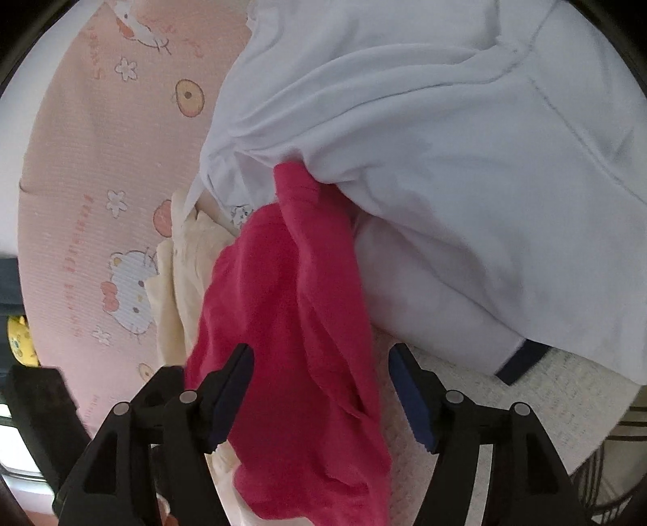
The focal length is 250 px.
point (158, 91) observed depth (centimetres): 31.9
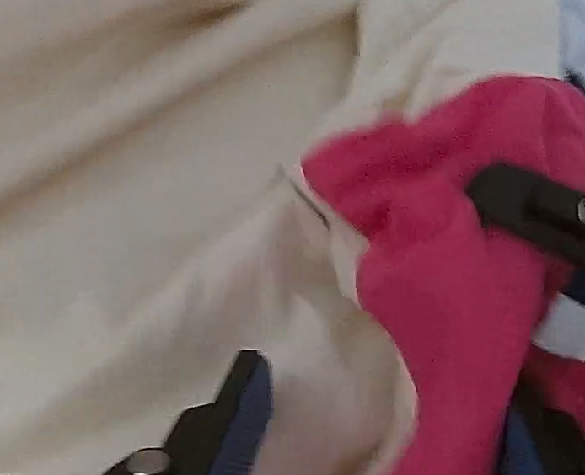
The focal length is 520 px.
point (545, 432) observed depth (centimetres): 9.4
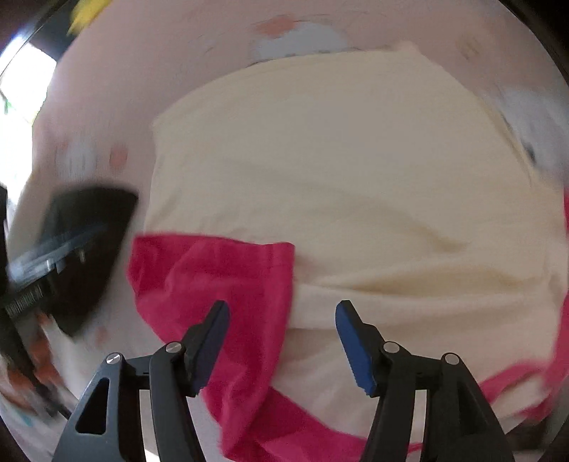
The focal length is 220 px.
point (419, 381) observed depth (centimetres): 5.6
